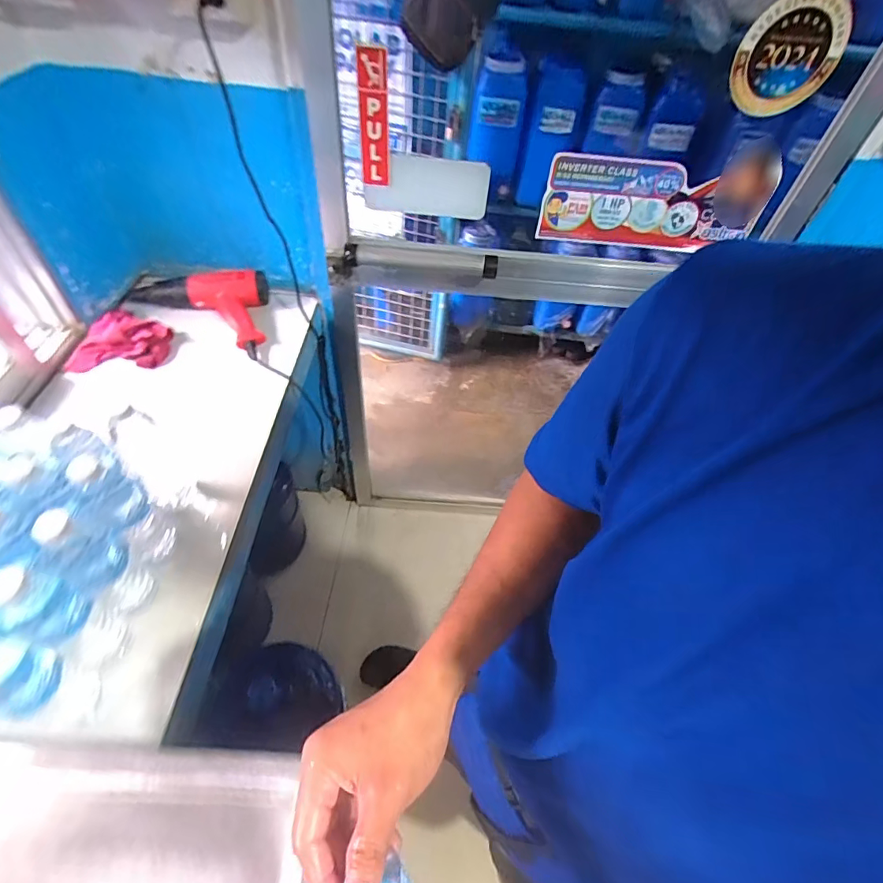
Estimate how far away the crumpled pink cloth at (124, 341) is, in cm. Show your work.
Edges: (69, 356), (171, 349)
Real size ≈ 19.6 cm
Size in pixels = sqrt((171 - 69)^2 + (356 - 349)^2) = 102 px
Focal length ≈ 470 px
Depth = focal length * real size / size in pixels = 470 * 19.6 / 102 = 90.3 cm
